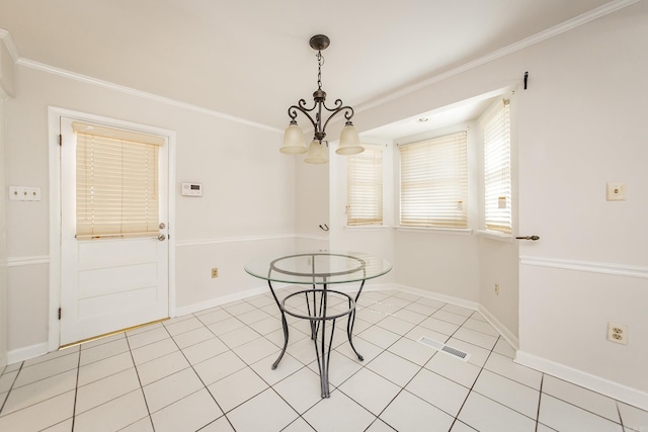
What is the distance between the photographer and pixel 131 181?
2488 mm

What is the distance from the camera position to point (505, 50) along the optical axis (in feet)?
6.20

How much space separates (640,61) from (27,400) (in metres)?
4.46

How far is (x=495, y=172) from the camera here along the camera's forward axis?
7.94ft

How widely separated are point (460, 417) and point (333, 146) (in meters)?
3.07

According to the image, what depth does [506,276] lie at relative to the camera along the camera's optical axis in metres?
2.20

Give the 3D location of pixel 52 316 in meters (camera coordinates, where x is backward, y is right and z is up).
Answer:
(-2.09, -2.44, -0.90)

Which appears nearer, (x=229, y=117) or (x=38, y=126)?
(x=38, y=126)

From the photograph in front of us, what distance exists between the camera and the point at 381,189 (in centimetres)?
360

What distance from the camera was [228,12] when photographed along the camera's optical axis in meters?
1.55

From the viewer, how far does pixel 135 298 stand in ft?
8.25

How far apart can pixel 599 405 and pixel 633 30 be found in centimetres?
235

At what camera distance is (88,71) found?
2.15 metres

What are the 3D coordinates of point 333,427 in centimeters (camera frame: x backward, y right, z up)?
(-131, 5, -119)

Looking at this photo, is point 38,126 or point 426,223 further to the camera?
point 426,223

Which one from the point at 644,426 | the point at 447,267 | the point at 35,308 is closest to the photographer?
the point at 644,426

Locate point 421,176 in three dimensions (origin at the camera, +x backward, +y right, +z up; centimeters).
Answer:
(-335, 141, 57)

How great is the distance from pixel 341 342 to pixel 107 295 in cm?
240

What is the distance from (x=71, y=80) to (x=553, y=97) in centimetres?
410

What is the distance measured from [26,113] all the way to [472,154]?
4.49m

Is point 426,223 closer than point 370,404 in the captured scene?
No

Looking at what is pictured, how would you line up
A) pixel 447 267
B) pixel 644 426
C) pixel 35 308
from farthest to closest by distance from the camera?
pixel 447 267
pixel 35 308
pixel 644 426

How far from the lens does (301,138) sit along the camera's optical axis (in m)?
1.72
